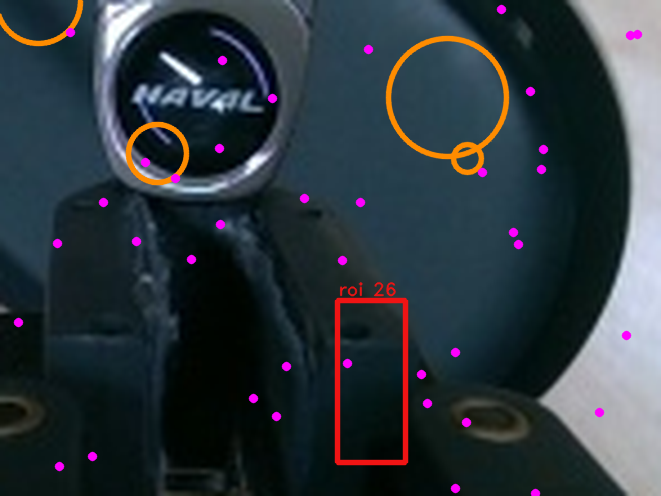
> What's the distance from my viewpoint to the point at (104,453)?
Around 76 mm.
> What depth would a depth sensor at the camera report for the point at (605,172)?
Depth: 267 mm.
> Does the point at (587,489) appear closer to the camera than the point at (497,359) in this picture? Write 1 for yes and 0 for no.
1
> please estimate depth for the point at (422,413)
It's 77 mm away.
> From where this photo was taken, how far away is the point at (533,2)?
271 mm or so.
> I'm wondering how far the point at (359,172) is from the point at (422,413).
Around 203 mm.
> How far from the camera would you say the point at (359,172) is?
It's about 277 mm away.
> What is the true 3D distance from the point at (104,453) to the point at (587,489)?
About 35 mm apart.
